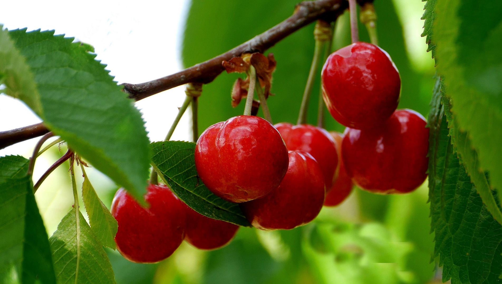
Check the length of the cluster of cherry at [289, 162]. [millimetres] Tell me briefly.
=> Around 84 mm long.
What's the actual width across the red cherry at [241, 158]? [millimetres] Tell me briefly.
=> About 21 mm across.
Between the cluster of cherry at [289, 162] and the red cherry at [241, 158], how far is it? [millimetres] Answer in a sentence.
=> I'd say 21 mm.
